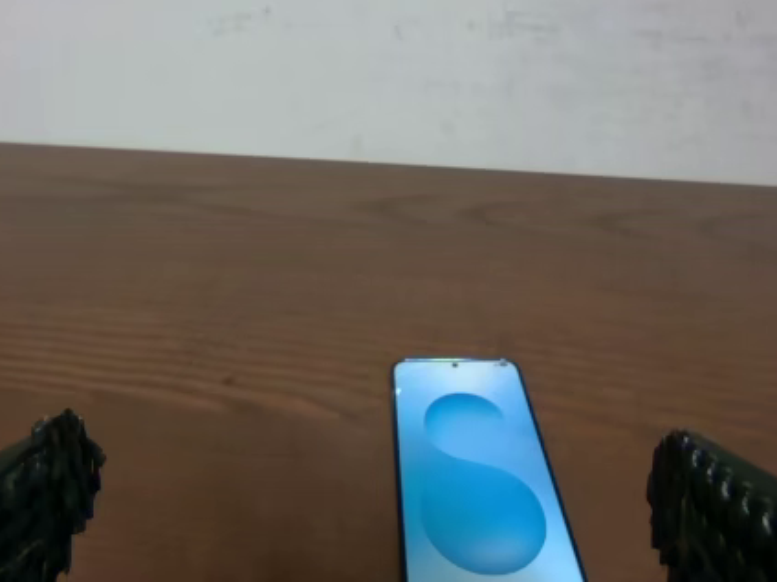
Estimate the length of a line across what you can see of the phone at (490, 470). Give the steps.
Actual span ~ 7.3 cm
Edges: (398, 477), (548, 466)
Span in pixels = sqrt((548 - 398)**2 + (477 - 466)**2) = 150 px
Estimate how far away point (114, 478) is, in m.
0.284
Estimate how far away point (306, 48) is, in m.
0.567
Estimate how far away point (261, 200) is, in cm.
53.8
